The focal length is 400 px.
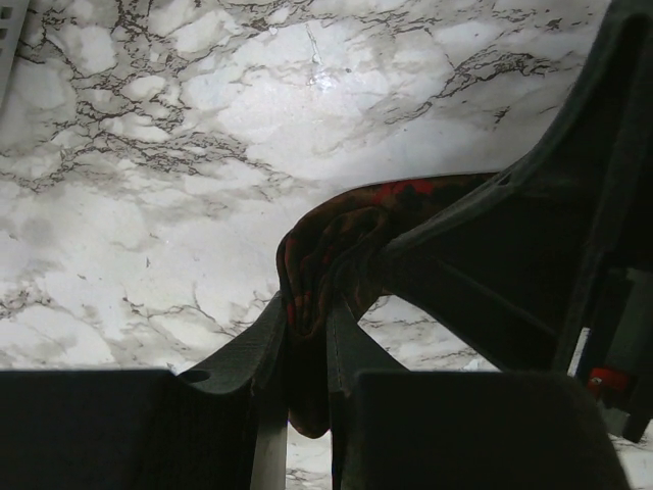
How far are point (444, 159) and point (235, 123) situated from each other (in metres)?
0.102

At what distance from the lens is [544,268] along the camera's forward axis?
0.110 meters

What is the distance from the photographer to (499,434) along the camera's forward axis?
1.20 inches

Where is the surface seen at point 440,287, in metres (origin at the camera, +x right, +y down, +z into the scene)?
(0.039, 0.013, 0.142)

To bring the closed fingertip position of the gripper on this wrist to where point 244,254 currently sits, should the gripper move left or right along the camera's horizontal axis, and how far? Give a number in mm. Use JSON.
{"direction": "left", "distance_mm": 41}

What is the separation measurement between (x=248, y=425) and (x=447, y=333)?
0.165 metres

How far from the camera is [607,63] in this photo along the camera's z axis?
6.9 cm

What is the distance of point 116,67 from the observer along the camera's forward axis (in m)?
0.201

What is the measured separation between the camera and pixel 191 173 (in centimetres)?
21.2

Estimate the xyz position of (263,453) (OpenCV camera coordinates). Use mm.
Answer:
(-13, 39, 76)

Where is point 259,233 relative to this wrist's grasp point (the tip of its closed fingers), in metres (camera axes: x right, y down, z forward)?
(-0.031, -0.028, 0.066)

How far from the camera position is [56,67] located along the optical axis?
8.24 inches

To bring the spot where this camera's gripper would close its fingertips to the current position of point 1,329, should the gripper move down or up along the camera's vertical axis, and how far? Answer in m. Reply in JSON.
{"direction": "down", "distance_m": 0.041}

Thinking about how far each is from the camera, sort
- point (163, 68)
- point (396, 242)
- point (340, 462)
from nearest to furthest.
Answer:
1. point (340, 462)
2. point (396, 242)
3. point (163, 68)

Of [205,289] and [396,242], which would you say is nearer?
[396,242]

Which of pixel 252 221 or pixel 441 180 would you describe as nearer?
pixel 441 180

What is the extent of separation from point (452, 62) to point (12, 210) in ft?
0.900

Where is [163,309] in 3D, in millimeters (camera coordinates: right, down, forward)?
(-105, 38, 252)

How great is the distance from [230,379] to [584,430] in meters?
0.056

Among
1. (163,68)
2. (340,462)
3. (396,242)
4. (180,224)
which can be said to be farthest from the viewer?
(180,224)

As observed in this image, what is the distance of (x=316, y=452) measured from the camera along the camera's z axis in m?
0.265

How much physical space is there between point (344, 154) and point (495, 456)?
6.69 inches

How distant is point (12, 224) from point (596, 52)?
31.7 centimetres

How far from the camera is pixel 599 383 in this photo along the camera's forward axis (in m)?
0.096

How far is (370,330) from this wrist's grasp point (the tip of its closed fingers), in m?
0.081

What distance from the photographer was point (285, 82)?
0.183 m

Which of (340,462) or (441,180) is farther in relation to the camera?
(441,180)
